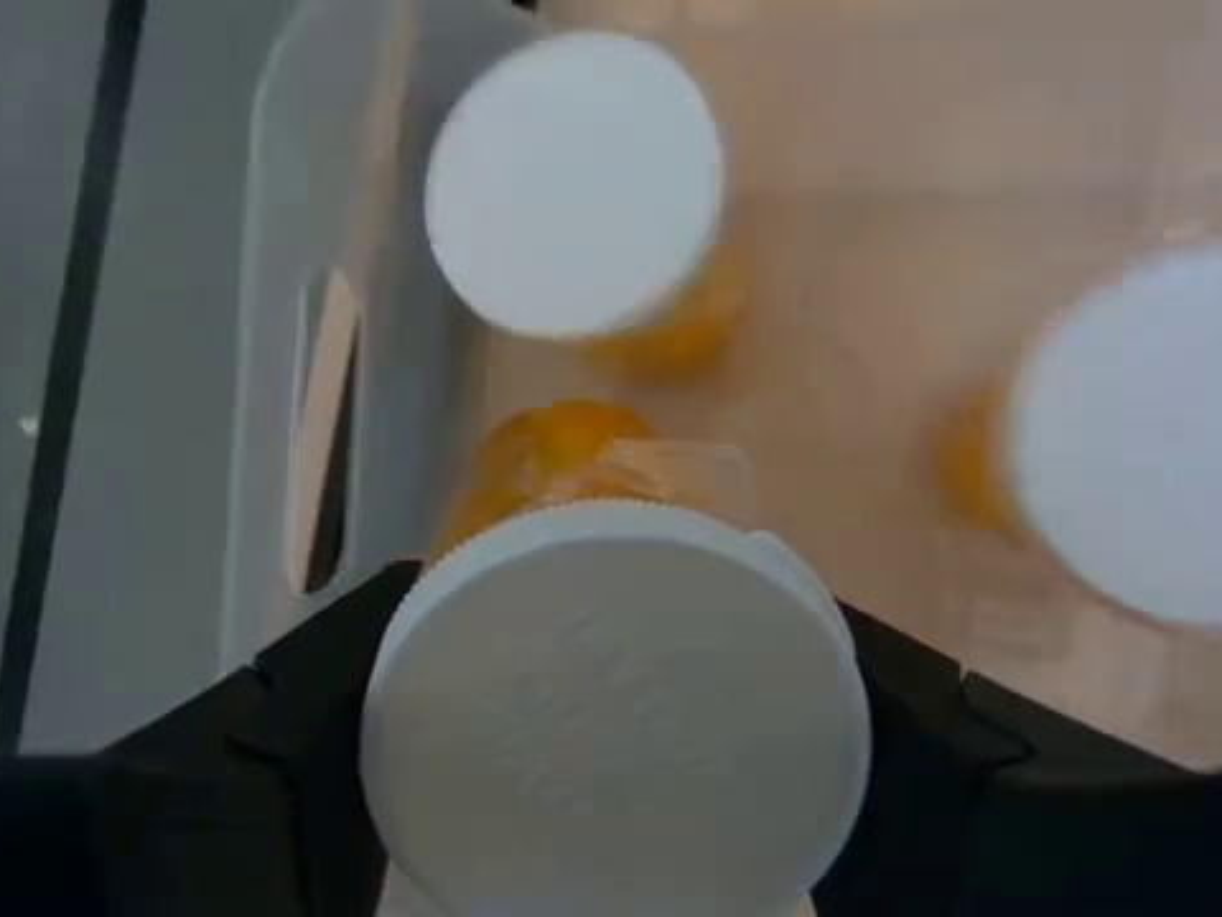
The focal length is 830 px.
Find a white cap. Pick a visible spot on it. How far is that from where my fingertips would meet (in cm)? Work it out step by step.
Where the fingertips would meet: pixel (594, 610), depth ≈ 11.0 cm
White cap: pixel (576, 177), depth ≈ 11.4 cm
Ahead = object depth - fingertip depth = 11.4 - 11.0 = 0.4 cm
Right of the fingertips ≈ -0.2 cm
Down from the fingertips ≈ -5.9 cm
Straight-line distance = sqrt(ahead^2 + right^2 + down^2) = sqrt(0.4^2 + (-0.2)^2 + (-5.9)^2) = 5.9 cm
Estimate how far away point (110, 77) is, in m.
1.312
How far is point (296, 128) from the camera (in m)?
0.126
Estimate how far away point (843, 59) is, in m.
0.168
